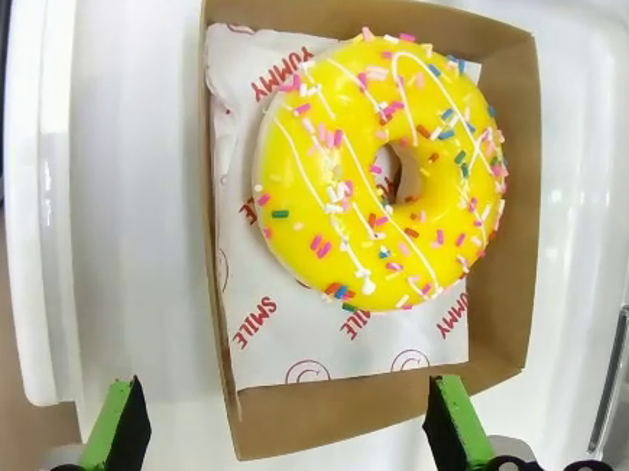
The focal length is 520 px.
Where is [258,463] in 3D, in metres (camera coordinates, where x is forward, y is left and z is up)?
(0.196, 0.023, -0.092)

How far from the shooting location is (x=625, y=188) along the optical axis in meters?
0.262

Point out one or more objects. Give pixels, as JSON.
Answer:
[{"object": "yellow-iced donut", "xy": [381, 187]}]

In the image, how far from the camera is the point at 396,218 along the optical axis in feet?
0.534

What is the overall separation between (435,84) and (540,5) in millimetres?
110

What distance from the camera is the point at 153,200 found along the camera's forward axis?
162mm

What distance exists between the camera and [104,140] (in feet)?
0.496

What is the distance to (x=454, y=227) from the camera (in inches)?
6.60

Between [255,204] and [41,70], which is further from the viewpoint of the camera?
[255,204]

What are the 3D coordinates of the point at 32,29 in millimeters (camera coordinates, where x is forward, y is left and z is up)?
(121, 78, 56)

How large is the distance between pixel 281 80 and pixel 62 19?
0.070m

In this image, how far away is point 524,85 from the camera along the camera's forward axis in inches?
7.35

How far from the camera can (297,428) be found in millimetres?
175

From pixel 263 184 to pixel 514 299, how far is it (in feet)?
0.381

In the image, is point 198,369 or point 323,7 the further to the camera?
point 198,369

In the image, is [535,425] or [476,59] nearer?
[476,59]

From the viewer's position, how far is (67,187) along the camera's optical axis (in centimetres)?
13.6

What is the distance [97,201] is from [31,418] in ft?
0.277
